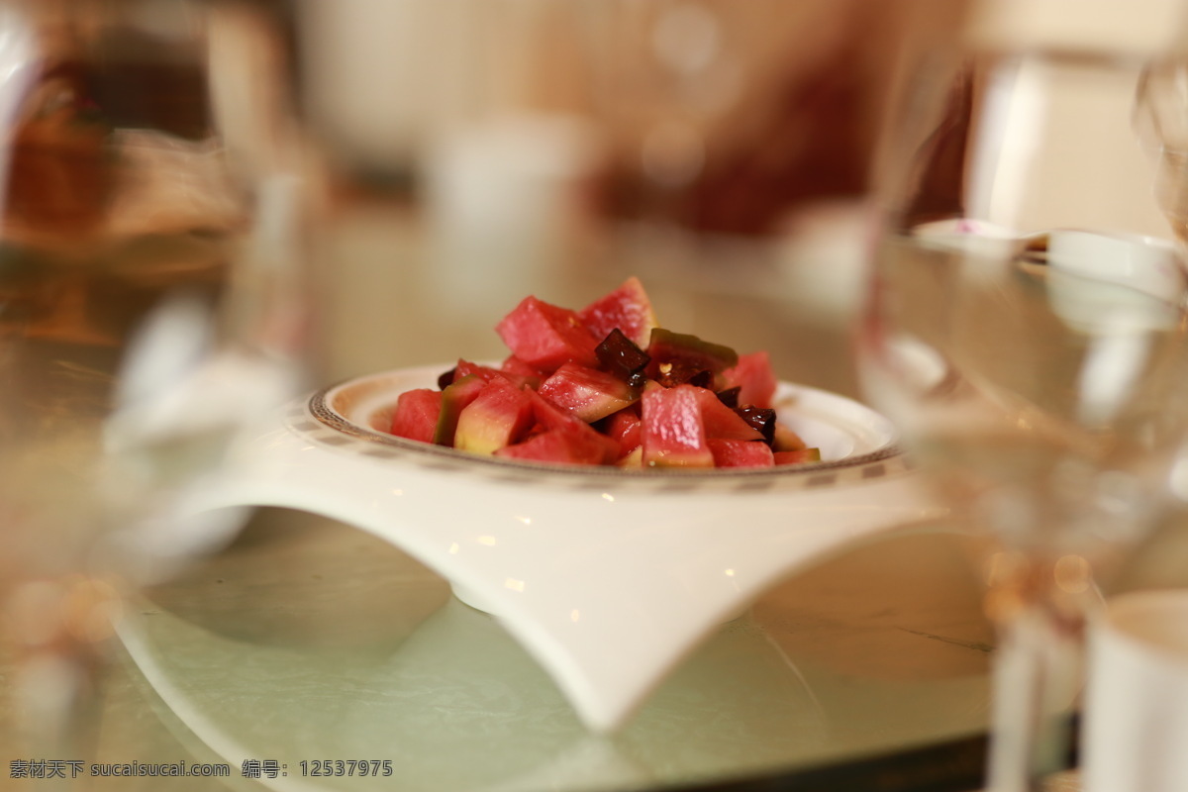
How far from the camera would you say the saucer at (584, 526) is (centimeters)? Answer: 44.8 centimeters
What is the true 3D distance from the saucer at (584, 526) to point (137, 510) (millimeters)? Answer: 123 millimeters
